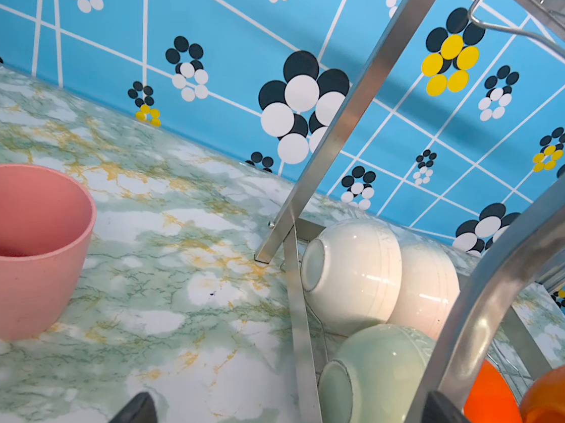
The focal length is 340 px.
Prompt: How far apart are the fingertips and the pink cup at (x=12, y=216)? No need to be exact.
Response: Approx. 25 centimeters

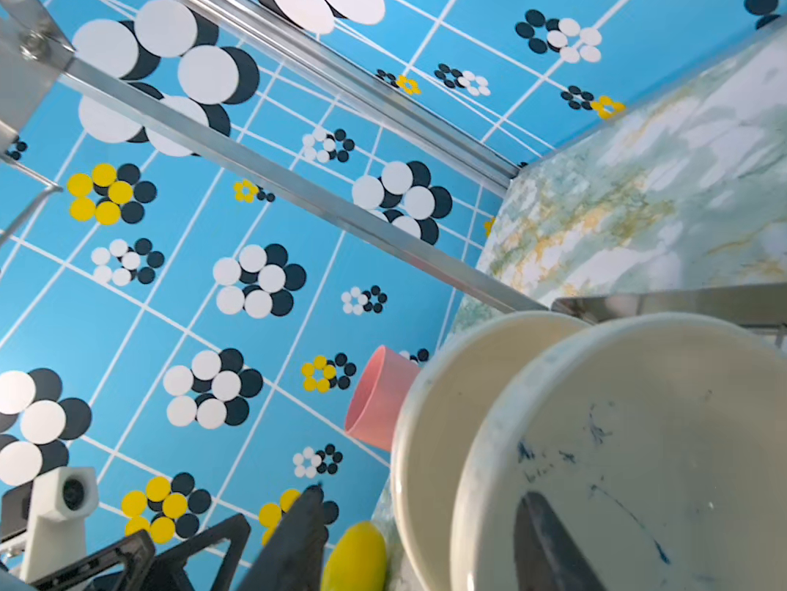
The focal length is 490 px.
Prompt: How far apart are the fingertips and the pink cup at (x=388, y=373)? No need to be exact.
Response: Approx. 33 centimeters

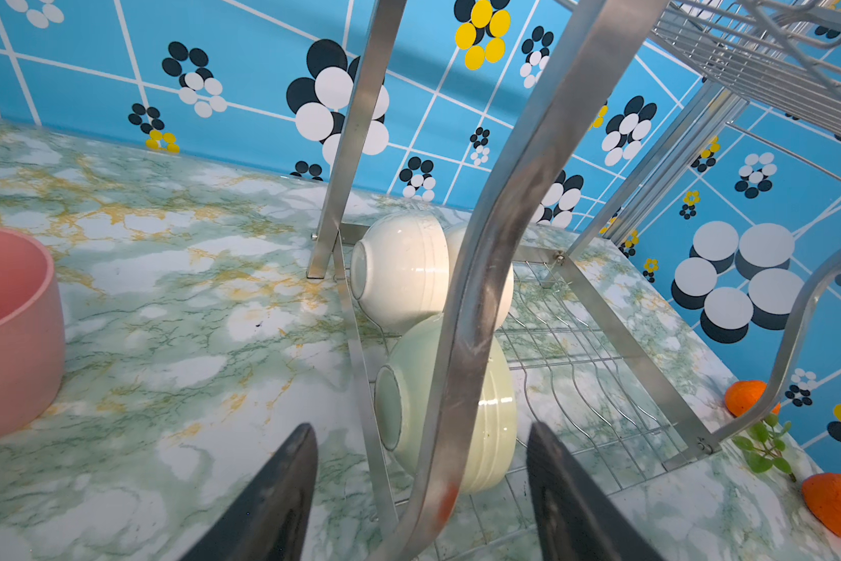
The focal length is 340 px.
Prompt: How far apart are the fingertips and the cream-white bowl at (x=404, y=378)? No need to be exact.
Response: Approx. 13 centimeters

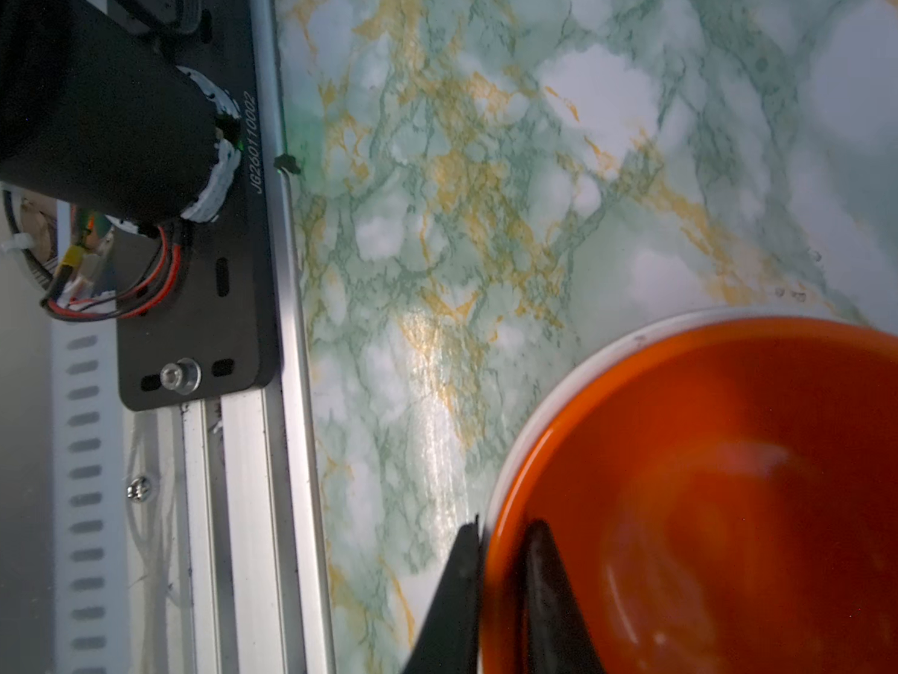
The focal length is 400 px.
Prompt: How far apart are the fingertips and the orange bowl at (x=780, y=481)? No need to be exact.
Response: Approx. 8 centimeters

